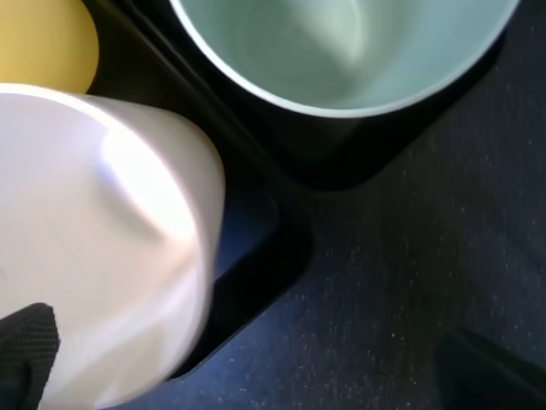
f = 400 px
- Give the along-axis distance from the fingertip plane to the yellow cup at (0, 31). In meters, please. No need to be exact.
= 0.02
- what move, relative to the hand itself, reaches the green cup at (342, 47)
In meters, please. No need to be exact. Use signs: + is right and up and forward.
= 0.04, 0.05, 0.11
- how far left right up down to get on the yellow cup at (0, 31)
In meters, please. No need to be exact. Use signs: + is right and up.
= -0.05, 0.07
